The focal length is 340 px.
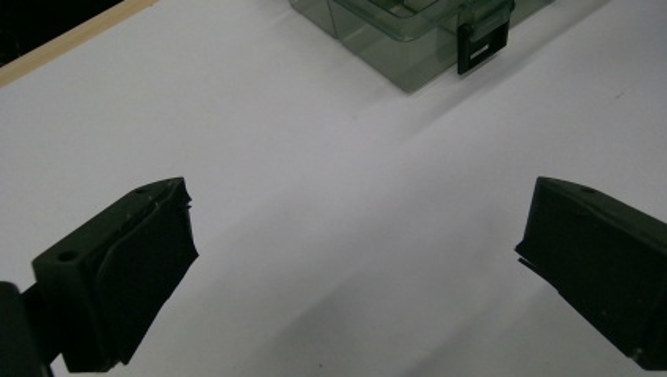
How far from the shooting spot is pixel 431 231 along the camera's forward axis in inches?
5.11

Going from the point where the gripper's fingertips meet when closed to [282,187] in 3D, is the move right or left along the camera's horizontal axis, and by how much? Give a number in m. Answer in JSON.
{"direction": "left", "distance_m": 0.033}

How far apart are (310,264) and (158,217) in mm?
70

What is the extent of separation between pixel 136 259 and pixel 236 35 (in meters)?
0.203

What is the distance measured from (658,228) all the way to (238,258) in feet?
0.425

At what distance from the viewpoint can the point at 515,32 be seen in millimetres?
175

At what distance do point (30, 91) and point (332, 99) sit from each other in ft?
0.781

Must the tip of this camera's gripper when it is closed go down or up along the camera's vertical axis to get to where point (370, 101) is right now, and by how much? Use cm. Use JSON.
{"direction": "up", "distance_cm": 4.6}

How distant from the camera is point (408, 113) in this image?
0.162 metres

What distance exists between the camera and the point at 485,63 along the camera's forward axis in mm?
168

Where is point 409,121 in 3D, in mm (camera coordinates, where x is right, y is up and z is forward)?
(36, 31, 160)

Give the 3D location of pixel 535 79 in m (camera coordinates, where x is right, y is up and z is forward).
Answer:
(0.093, 0.051, 0.156)

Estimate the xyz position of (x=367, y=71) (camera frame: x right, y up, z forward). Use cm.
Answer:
(1.8, 6.3, 18.4)

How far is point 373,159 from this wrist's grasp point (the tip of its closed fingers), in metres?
0.045

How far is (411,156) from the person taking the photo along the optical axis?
15.0 centimetres

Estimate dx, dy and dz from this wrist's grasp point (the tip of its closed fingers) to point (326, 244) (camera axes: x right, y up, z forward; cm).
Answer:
(-1.3, -2.0, 2.5)

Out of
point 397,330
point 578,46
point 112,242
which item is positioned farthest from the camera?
point 578,46

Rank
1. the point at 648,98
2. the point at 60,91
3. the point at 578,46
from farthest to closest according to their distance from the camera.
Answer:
the point at 60,91, the point at 578,46, the point at 648,98

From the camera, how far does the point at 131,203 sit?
0.075m

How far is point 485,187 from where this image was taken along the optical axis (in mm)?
134

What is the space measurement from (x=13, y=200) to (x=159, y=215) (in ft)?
0.606

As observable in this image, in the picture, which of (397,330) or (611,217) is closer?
(611,217)

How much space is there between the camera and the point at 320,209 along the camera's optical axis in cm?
14.6

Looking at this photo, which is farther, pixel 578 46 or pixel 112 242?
pixel 578 46

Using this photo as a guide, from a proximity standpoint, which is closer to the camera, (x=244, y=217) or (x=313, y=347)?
(x=313, y=347)

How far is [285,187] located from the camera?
156 mm

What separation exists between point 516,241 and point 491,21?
0.308 ft
